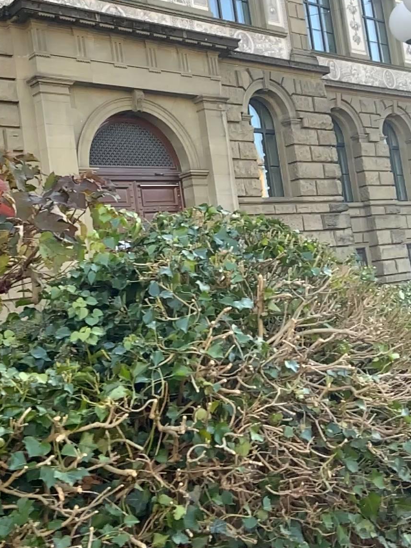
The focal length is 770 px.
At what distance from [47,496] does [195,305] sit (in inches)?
34.1

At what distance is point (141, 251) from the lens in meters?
2.97

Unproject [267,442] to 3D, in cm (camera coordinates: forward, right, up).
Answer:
(253, 20, -54)

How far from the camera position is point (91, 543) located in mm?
2054

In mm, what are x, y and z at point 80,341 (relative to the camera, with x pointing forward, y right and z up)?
(2590, -412, -221)

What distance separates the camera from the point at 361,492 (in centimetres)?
280

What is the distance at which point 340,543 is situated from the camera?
2.59m

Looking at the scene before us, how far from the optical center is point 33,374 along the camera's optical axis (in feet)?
7.70

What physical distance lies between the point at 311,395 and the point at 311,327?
1.14 feet

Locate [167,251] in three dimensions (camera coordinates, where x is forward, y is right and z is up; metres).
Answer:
(2.90, -0.15, 0.09)

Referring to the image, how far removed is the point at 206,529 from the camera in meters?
2.31

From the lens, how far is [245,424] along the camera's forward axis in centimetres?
251

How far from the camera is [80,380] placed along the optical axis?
2.46m

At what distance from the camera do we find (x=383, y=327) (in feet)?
10.6
